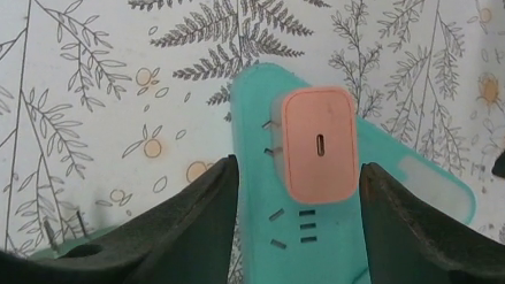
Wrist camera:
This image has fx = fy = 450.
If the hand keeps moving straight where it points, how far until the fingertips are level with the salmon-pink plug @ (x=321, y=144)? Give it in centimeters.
1.7 cm
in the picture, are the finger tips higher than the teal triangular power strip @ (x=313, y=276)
yes
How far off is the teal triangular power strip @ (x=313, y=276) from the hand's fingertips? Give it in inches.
3.3 in
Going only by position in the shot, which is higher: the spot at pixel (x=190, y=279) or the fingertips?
the fingertips
